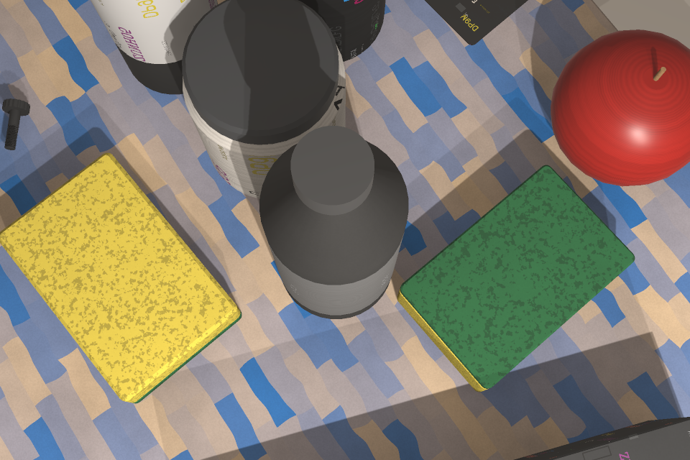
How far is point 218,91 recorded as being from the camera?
0.379 m

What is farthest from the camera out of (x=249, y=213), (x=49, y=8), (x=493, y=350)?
(x=49, y=8)

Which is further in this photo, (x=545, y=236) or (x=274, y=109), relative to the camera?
(x=545, y=236)

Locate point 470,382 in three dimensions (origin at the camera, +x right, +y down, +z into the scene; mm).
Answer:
(65, 79, 436)

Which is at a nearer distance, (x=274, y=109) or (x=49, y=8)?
(x=274, y=109)

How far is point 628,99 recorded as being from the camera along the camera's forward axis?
1.329 feet

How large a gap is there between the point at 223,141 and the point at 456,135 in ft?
0.485

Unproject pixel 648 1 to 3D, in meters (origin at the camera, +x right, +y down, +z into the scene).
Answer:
(0.487, -0.366, 1.351)

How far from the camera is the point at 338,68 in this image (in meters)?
0.388

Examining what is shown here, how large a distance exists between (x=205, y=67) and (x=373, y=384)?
18.4cm

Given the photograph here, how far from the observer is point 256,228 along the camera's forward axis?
46.4cm

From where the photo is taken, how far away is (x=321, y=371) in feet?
1.458

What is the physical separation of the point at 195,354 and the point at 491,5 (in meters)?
0.264

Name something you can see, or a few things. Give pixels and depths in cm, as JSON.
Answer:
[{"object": "bottle", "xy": [334, 221], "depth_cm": 31.7}]

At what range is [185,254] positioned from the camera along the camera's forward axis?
17.13 inches

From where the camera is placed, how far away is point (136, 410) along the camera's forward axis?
0.439 meters

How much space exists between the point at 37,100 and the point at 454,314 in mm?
266

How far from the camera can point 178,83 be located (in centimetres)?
47.0
